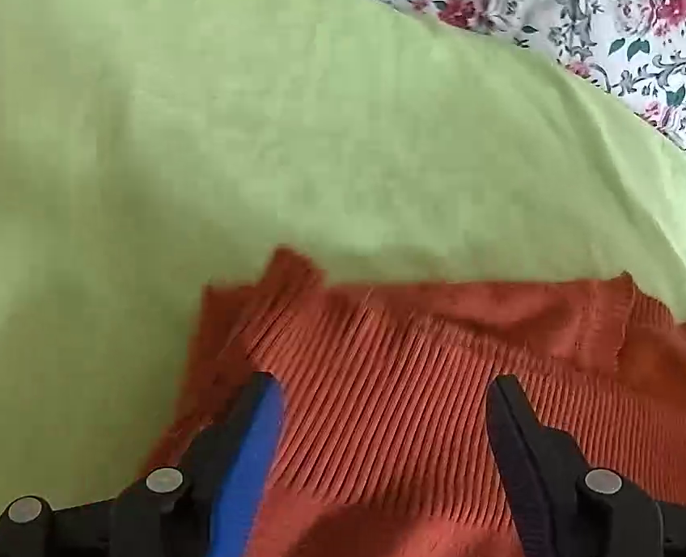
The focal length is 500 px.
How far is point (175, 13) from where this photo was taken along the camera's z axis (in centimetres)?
21.4

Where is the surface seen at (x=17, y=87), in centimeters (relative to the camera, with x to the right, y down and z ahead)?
(-14.9, -8.3, 17.9)

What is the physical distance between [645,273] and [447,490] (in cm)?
17.3

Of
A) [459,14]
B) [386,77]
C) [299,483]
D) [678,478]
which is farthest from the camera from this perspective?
[459,14]

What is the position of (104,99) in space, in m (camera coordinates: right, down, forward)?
(-0.104, -0.075, 0.190)

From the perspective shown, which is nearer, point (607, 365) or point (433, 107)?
point (607, 365)

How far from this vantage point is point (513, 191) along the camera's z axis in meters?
0.23

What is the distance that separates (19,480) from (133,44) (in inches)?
7.44

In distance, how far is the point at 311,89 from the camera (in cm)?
21.9

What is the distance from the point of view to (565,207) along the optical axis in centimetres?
23.6

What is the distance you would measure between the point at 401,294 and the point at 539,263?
0.268 ft

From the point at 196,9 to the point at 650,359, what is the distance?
0.907 feet

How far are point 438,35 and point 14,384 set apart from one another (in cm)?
25.8

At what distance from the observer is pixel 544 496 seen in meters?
0.08

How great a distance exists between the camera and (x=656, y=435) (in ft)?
0.61

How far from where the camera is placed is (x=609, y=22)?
0.24m

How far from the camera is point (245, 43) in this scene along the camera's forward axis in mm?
218

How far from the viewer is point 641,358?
0.644 feet

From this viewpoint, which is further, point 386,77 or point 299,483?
point 386,77

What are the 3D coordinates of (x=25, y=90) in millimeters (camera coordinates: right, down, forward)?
(-144, -81, 180)

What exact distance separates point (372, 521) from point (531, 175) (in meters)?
0.18

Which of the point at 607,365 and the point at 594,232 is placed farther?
the point at 594,232

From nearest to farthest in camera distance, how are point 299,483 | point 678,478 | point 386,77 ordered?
point 299,483 → point 678,478 → point 386,77
